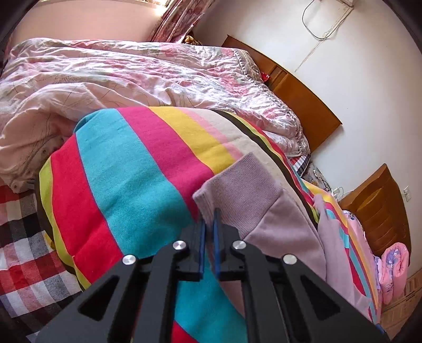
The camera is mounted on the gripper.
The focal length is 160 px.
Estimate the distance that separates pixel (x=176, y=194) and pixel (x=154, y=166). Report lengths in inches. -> They're about 1.4 in apart.
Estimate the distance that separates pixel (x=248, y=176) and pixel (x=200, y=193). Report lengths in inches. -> They're about 2.2 in apart.
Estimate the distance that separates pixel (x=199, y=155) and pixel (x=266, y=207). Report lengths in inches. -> They're about 3.4 in apart.
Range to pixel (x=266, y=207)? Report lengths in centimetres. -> About 15.0 cm from the camera.
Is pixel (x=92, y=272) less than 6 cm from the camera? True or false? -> false
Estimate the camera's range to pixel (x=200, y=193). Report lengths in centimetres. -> 12.6 cm or so.
